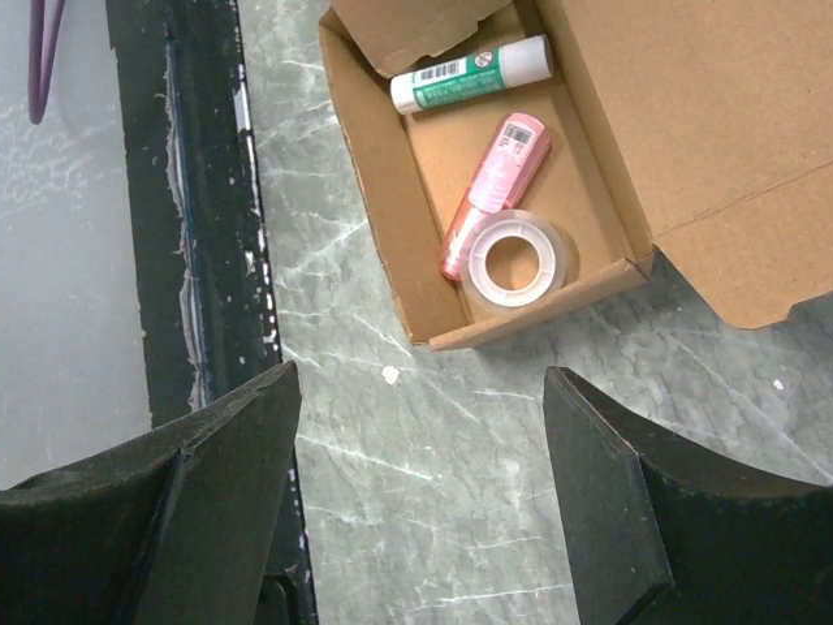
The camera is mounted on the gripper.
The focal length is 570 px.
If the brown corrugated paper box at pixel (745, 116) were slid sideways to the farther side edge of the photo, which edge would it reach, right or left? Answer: left
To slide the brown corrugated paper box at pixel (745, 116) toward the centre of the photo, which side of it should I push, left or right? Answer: right
